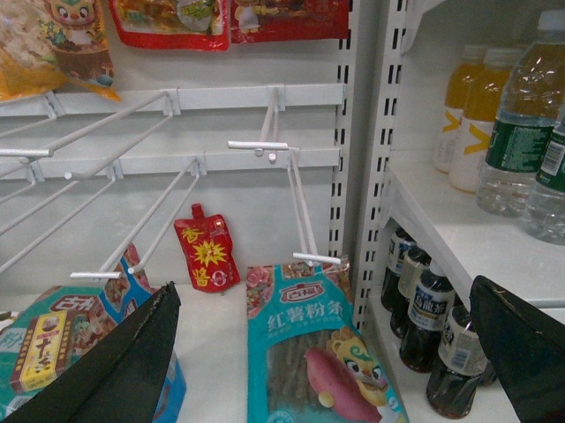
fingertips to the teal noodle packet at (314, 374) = 40.8 cm
